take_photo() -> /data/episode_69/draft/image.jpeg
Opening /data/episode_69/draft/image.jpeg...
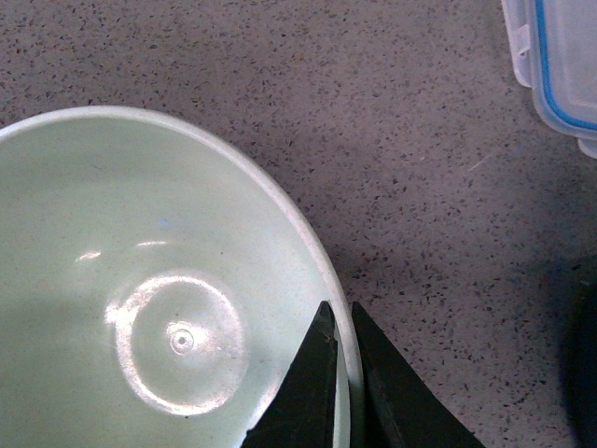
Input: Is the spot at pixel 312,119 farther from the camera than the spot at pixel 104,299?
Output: Yes
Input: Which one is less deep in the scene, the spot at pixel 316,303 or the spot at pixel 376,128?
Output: The spot at pixel 316,303
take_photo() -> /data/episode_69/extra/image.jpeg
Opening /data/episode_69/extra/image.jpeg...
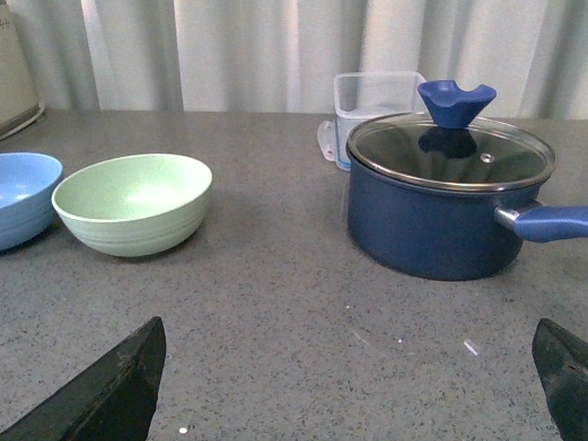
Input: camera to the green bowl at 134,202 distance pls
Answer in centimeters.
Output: 46.0 centimeters
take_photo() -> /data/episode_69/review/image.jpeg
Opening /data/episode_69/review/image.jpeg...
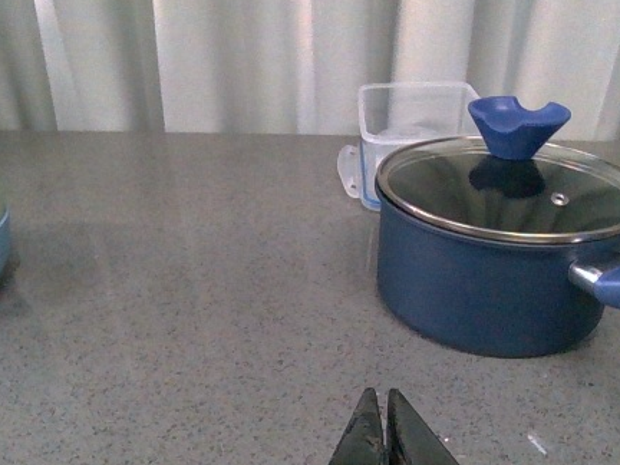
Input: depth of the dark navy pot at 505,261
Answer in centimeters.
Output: 31.8 centimeters
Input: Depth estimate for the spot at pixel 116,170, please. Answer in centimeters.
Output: 66.5 centimeters
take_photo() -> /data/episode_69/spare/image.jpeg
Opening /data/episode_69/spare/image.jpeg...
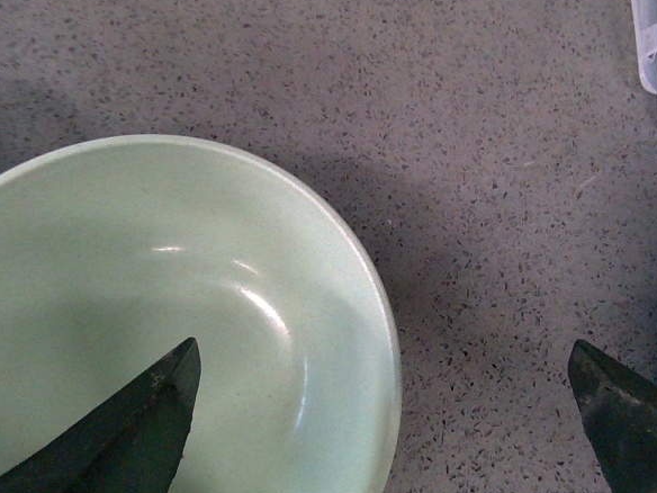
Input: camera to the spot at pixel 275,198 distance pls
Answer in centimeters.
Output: 13.2 centimeters
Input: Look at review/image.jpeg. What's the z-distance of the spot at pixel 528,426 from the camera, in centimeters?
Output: 30.3 centimeters
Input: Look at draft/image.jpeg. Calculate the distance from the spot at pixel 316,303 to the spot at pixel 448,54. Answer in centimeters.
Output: 17.6 centimeters
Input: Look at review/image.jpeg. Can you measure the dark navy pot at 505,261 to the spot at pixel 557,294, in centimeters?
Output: 4.0 centimeters
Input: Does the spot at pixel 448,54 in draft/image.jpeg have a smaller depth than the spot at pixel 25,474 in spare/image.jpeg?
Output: No
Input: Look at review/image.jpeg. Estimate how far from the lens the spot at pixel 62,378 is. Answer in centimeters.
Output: 34.3 centimeters
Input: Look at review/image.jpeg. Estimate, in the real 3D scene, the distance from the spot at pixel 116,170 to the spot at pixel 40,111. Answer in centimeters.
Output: 23.0 centimeters
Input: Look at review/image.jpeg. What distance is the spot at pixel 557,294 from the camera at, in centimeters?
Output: 32.6 centimeters
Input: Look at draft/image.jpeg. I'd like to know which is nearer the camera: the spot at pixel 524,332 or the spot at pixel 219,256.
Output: The spot at pixel 219,256
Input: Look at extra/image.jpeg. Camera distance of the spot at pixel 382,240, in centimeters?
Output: 37.4 centimeters
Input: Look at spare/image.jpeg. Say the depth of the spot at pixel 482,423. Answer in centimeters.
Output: 16.9 centimeters
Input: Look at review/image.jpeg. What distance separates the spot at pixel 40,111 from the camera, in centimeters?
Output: 80.8 centimeters
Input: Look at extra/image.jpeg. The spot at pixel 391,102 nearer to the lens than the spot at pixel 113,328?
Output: No
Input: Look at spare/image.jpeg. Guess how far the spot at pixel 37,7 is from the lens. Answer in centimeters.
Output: 20.3 centimeters
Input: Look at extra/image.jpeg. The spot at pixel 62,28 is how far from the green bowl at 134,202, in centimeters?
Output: 47.8 centimeters
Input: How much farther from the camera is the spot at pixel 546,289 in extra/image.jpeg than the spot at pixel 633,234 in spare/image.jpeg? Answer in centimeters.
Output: 15.8 centimeters
